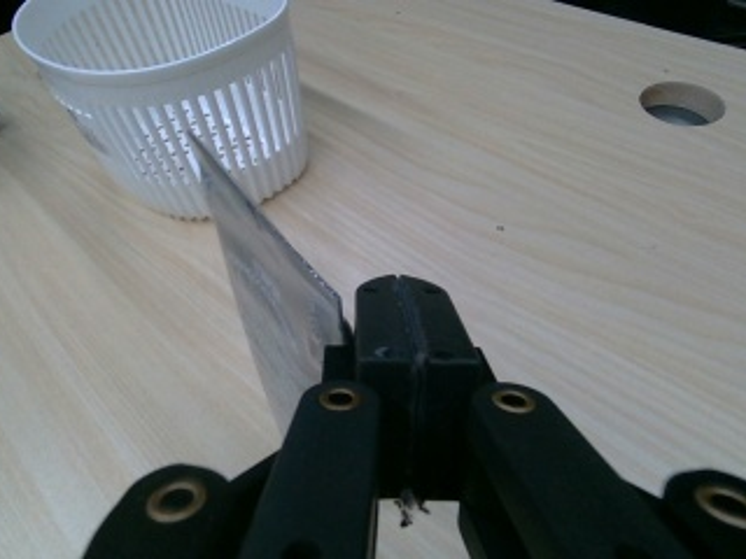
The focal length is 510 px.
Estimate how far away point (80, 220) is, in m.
0.320
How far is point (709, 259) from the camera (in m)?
0.252
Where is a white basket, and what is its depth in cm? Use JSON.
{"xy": [187, 71], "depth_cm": 22.8}
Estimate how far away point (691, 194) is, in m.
0.281
